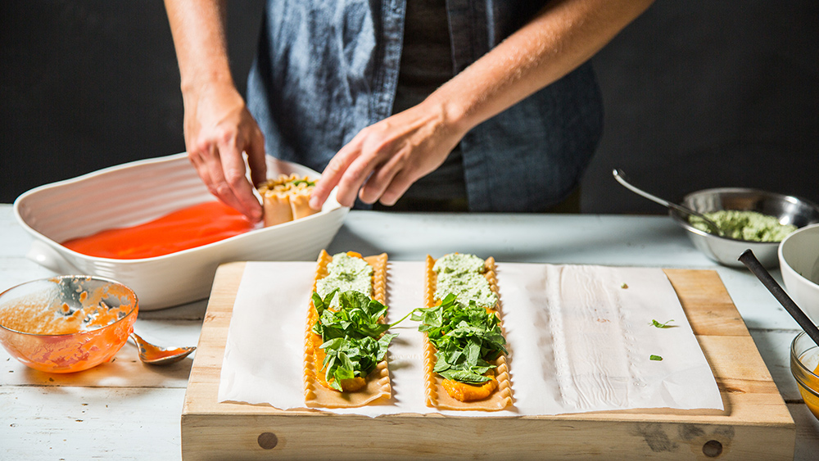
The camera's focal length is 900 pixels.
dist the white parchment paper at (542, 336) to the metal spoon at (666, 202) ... 0.235 metres
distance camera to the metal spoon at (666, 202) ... 0.829 metres
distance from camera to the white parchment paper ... 0.669 metres
